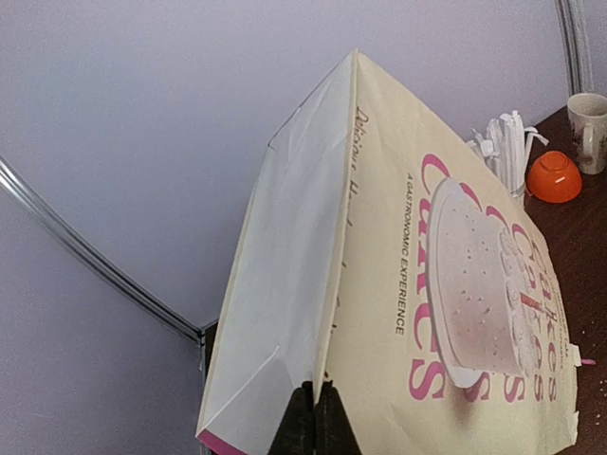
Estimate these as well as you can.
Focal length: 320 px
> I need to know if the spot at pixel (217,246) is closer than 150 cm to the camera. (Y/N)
Y
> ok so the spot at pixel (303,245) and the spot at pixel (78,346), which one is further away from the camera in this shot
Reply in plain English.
I'd go with the spot at pixel (78,346).
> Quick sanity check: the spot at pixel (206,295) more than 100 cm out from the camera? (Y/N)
N
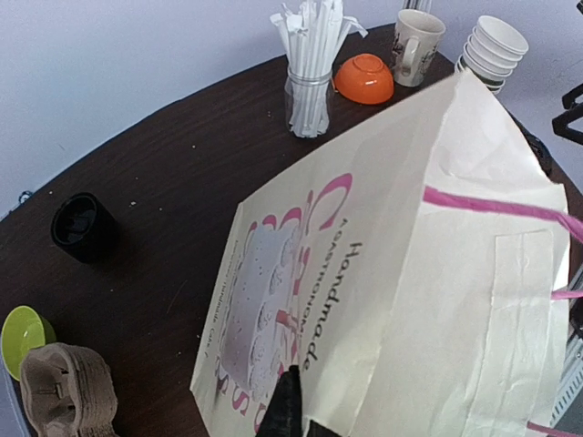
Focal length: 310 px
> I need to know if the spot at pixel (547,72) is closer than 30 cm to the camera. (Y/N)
N
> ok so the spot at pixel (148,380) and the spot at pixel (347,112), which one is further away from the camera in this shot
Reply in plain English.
I'd go with the spot at pixel (347,112).
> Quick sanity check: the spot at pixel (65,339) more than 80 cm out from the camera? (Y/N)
N
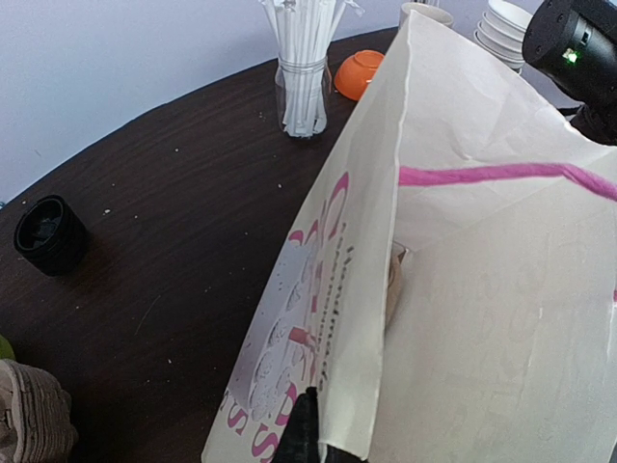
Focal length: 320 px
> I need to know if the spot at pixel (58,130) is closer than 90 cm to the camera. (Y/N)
Y
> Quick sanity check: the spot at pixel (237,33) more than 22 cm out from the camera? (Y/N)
Y
